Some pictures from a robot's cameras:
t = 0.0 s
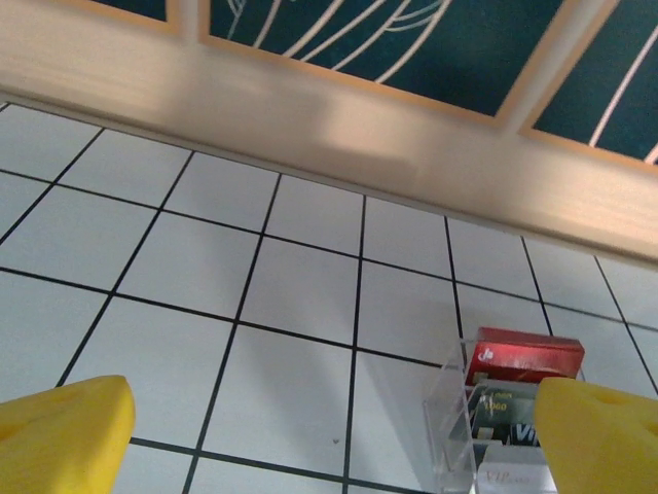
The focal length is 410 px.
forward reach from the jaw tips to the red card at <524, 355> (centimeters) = 15.2
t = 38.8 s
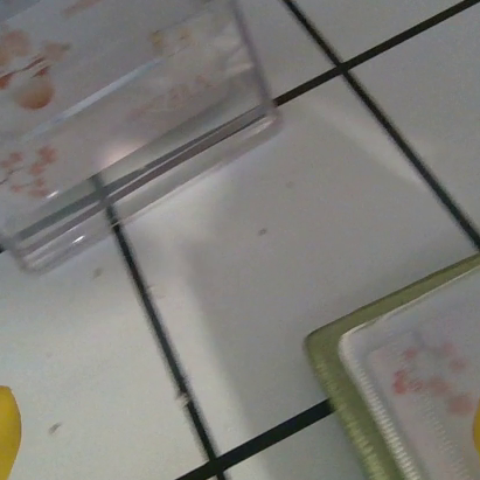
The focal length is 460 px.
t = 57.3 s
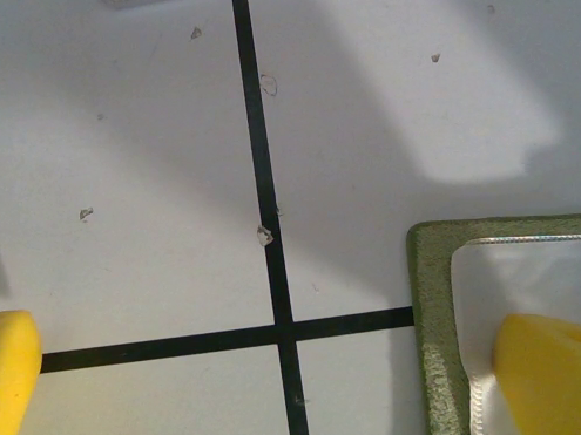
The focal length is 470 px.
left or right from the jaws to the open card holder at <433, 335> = right
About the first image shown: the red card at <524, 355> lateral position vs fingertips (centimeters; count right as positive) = +13.6
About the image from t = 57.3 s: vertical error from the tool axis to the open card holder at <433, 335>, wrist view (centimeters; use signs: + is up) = -0.2
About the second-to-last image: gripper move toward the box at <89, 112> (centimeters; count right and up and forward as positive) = -5.1, +4.4, +8.4
